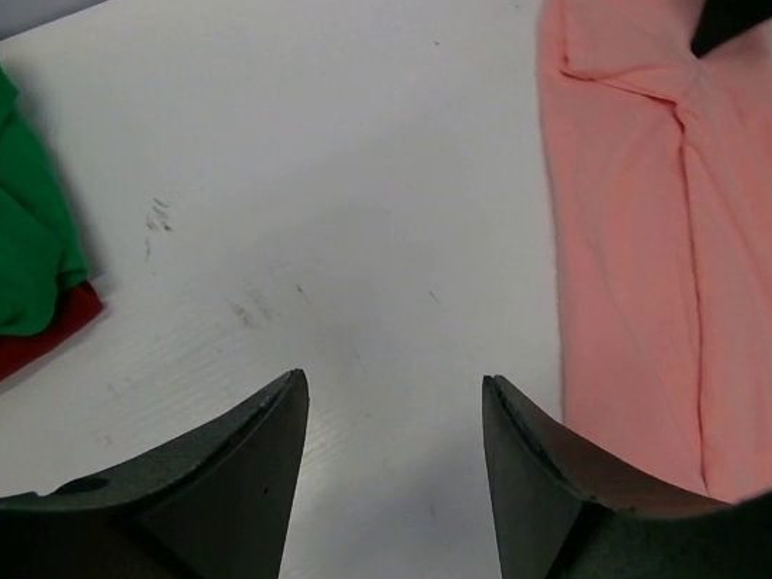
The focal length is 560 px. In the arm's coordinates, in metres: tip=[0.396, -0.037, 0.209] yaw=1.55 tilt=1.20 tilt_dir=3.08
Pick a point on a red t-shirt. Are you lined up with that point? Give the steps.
Red t-shirt: pixel (61, 333)
Spot straight below the gripper: (370, 449)
Offset right in the picture ≈ -0.181 m
Offset up in the picture ≈ 0.059 m
Picture right, in the arm's axes = (cos(yaw), sin(yaw)) = (cos(1.55), sin(1.55)) = (0.021, 1.000)
Picture up, in the arm's axes = (-sin(yaw), cos(yaw)) = (-1.000, 0.021)
Move = offset right · picture right + offset up · picture up = -0.181 · (0.021, 1.000) + 0.059 · (-1.000, 0.021) = (-0.063, -0.180) m
Goal = tip + move = (0.396, -0.037) + (-0.063, -0.180) = (0.333, -0.217) m
Length of the move = √((-0.063)² + (-0.180)²) = 0.191 m
Lined up (within 0.02 m)? 0.191 ≥ 0.02, so no
